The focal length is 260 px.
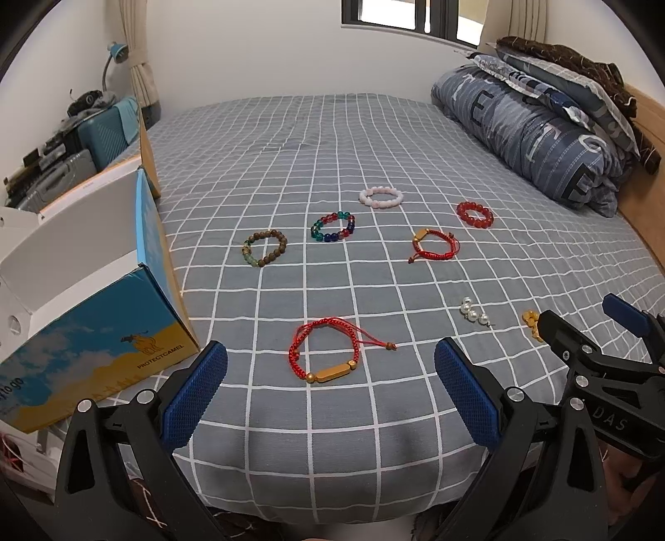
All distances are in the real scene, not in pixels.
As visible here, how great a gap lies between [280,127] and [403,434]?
91.1 centimetres

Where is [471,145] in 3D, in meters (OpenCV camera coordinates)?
(0.530, -0.481, 0.769)

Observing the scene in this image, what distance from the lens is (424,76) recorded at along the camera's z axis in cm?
91.5

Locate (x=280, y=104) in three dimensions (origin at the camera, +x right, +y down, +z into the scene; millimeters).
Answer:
(-220, -738, 925)

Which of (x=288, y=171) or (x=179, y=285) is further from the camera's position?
(x=288, y=171)

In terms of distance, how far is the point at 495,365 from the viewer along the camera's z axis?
202 millimetres

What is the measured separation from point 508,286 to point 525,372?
0.13 meters

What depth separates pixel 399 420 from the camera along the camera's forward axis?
6.72 inches

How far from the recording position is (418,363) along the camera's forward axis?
8.20 inches

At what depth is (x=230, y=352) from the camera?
0.713 feet

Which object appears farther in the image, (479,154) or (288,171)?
(479,154)

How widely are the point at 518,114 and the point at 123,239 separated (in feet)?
3.39

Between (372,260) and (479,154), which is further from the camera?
(479,154)

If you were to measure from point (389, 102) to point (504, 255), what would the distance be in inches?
38.40

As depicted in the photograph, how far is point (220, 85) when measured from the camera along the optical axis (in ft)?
2.99

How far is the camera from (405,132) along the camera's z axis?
2.546ft

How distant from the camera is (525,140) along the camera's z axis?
513mm

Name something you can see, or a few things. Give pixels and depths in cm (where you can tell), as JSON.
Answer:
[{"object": "wooden bead bracelet", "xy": [264, 248]}, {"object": "red cord bracelet", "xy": [434, 246]}, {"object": "open cardboard box", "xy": [104, 333]}, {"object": "gold bar", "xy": [333, 374], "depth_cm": 19.7}, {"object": "red bead bracelet", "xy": [475, 214]}, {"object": "pink bead bracelet", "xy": [380, 196]}]
